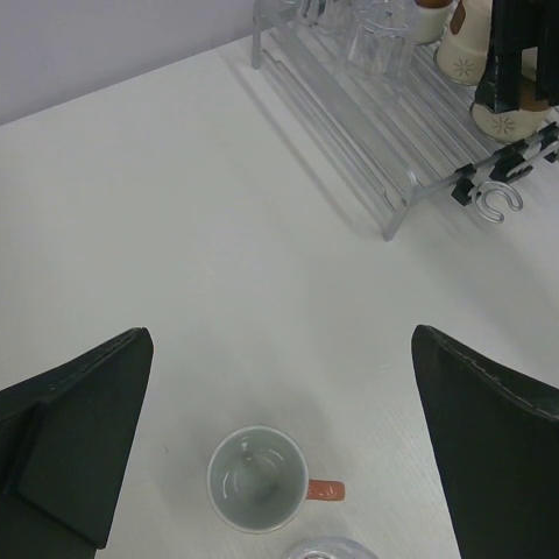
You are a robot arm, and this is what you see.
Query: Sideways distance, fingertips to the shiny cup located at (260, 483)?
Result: About 15 mm left, I think.
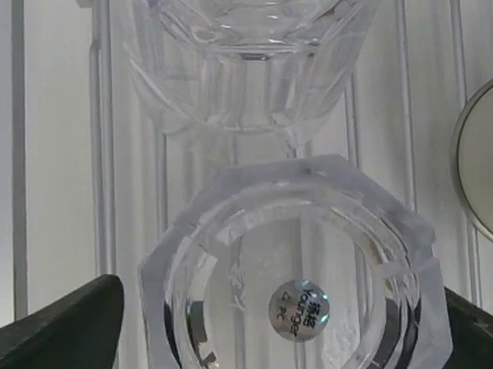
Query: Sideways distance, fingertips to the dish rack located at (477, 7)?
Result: About 104 mm right, I think.
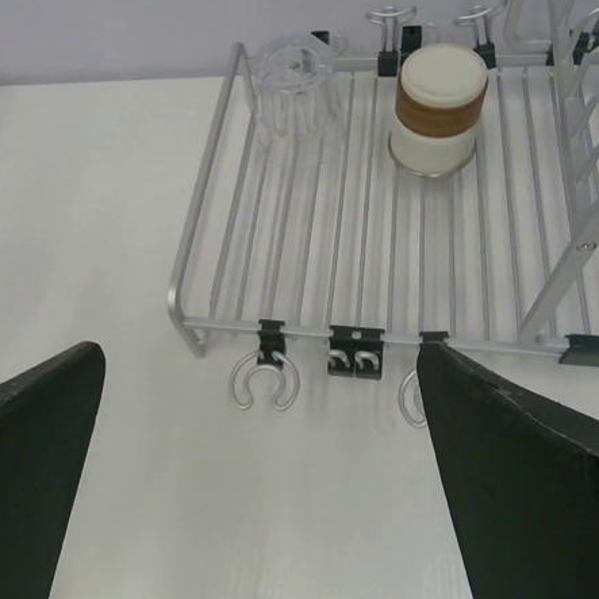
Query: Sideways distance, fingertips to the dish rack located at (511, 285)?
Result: About 208 mm right, I think.
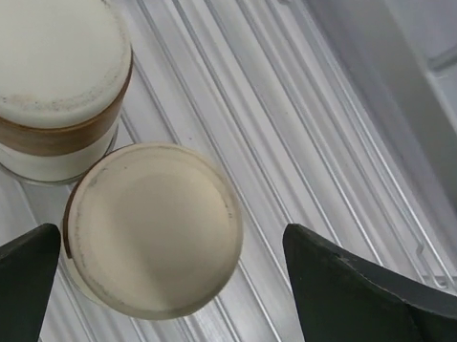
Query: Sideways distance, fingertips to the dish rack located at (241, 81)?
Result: About 54 mm right, I think.
